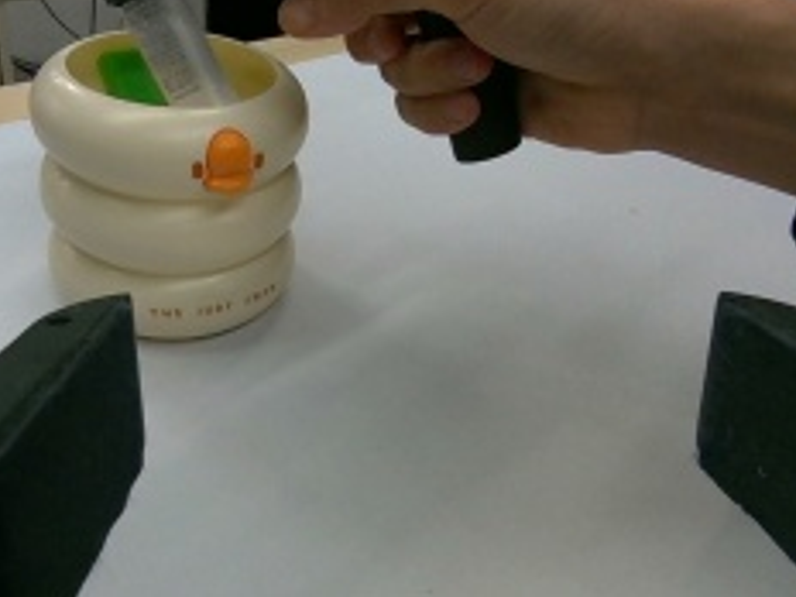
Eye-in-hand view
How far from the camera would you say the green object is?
0.301 meters

